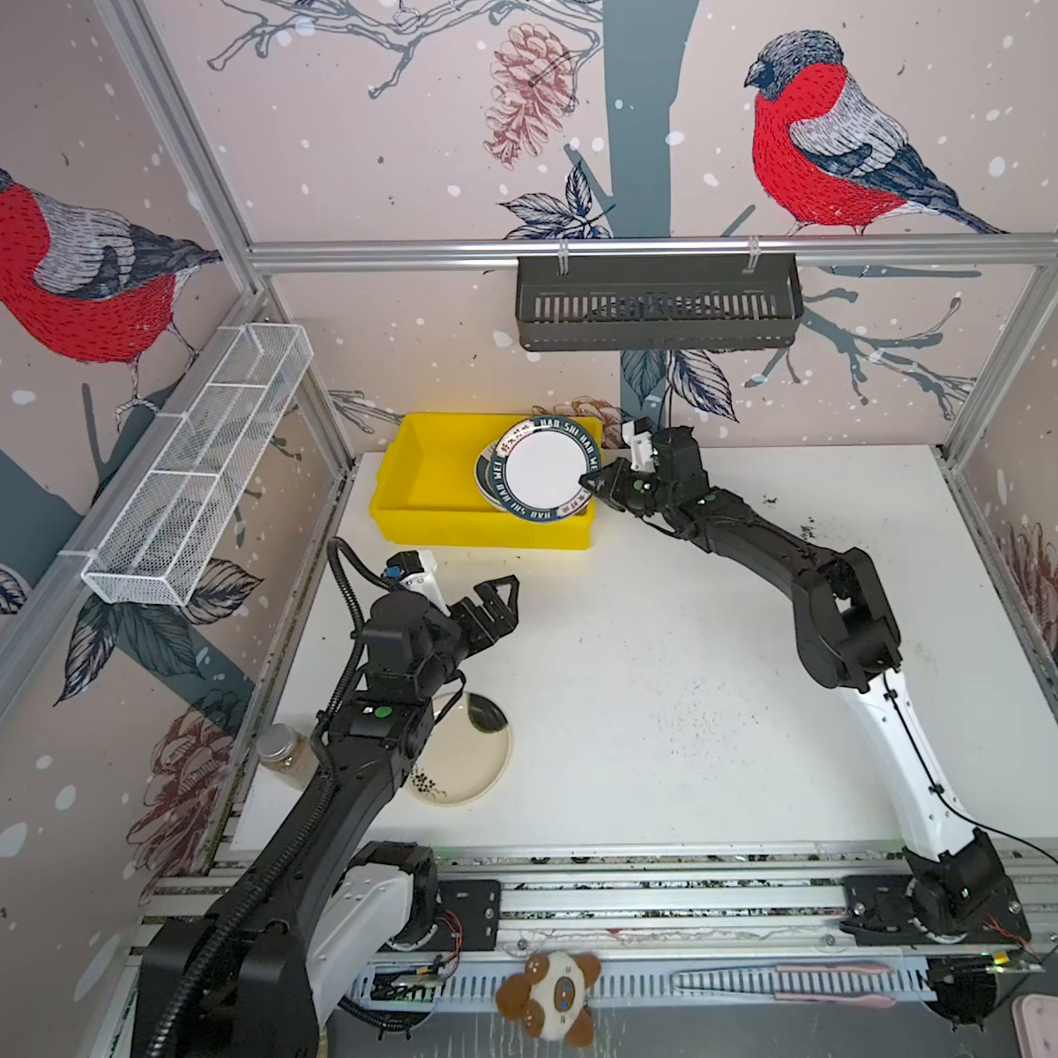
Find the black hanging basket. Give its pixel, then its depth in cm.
(564, 301), 97.2 cm
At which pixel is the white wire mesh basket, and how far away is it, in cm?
(157, 547), 71.7 cm
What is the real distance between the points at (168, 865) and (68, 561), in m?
0.42
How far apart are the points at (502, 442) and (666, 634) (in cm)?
40.8
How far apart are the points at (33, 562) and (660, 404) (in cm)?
92.7
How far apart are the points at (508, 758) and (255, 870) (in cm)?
42.5
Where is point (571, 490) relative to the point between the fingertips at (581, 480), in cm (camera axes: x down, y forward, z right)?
1.7, 0.3, -1.6
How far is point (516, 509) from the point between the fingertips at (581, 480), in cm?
11.4
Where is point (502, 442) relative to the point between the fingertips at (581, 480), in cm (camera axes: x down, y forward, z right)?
-6.3, 2.1, -13.1
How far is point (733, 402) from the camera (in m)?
1.23
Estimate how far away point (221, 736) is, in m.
0.92
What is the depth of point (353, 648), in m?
0.63
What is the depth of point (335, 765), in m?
0.55
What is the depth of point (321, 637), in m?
1.00
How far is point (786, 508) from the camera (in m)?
1.18
